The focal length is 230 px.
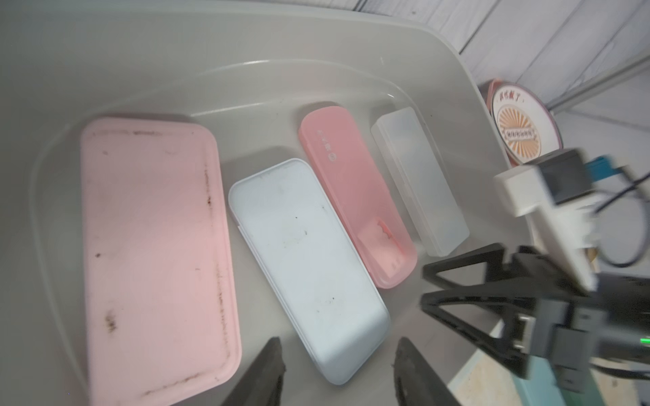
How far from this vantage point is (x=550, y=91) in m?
0.557

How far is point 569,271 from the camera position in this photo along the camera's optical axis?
150 millimetres

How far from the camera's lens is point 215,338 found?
171 mm

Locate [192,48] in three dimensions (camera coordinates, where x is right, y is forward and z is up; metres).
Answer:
(-0.108, 0.178, 0.120)

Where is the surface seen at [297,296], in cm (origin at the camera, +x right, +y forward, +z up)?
(-3.2, 22.0, -7.7)

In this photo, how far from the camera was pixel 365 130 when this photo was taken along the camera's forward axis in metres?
0.315

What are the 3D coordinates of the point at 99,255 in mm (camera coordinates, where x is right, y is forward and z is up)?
(-157, 154, -28)

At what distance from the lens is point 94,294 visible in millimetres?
147

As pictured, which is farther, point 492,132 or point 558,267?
point 492,132

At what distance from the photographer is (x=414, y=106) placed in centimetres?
33.8

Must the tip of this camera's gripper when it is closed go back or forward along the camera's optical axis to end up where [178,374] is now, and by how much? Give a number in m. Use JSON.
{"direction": "forward", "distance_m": 0.060}

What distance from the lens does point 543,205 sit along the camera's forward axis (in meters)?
0.144

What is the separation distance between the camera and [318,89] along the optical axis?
0.279 m

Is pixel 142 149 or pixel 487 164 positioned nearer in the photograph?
pixel 142 149

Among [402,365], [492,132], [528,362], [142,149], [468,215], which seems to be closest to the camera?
[402,365]

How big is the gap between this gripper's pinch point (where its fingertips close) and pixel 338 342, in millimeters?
150

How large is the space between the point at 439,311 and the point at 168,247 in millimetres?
217

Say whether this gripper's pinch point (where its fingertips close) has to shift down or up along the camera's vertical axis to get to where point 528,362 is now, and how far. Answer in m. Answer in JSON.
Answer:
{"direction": "down", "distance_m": 0.040}

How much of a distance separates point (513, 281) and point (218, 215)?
234 mm

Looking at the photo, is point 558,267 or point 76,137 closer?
point 558,267

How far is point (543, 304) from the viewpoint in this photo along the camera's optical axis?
0.137 meters

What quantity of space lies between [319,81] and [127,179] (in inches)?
8.29

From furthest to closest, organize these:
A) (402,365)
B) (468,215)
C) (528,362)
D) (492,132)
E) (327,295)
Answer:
(468,215)
(492,132)
(327,295)
(528,362)
(402,365)

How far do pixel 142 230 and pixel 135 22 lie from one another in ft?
0.425

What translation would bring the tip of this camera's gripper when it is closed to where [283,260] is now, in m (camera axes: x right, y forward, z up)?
(-0.046, 0.126, 0.006)

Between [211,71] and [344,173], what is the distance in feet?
0.538

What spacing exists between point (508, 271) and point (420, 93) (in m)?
0.241
